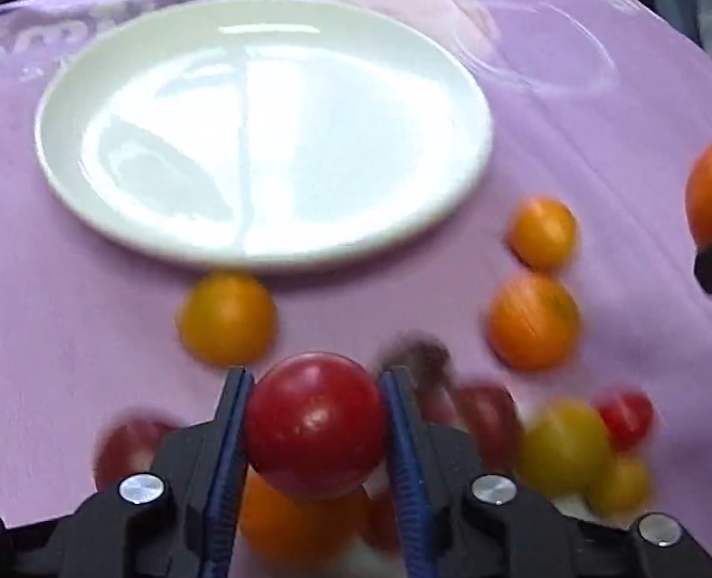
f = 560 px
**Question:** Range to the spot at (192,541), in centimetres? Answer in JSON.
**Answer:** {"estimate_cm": 7}

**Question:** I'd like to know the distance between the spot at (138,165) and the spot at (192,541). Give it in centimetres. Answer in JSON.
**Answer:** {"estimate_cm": 25}

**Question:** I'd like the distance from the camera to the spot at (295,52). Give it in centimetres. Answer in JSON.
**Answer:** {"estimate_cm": 36}

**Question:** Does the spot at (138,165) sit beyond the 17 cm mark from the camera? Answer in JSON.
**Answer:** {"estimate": true}

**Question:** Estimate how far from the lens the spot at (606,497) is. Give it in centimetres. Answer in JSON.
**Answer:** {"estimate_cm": 19}

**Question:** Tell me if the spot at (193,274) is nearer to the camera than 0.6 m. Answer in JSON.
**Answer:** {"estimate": true}

